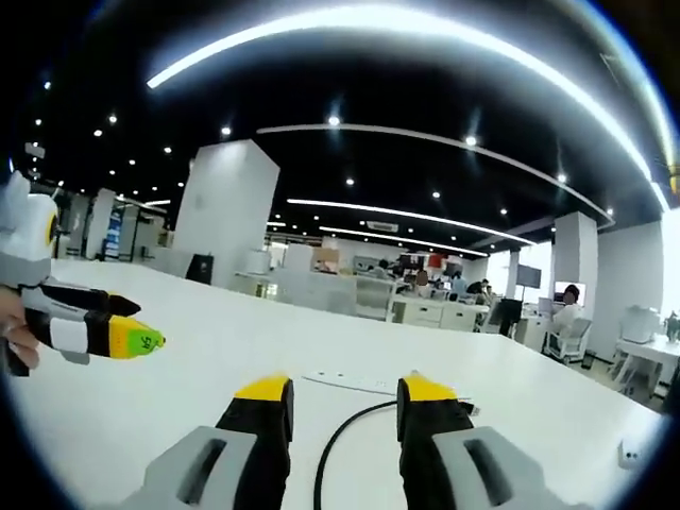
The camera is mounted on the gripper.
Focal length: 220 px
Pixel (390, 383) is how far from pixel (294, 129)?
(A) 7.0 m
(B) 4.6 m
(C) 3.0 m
C
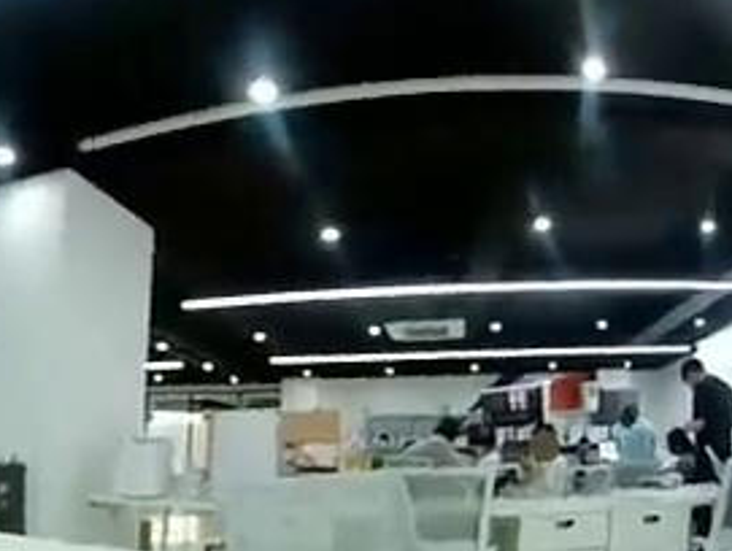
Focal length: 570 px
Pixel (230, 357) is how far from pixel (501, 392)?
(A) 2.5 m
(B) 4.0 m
A
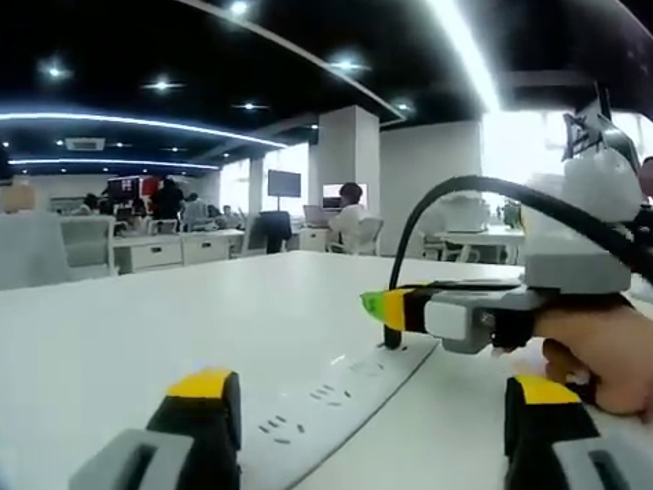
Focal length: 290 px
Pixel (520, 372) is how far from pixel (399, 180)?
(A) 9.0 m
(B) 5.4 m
B
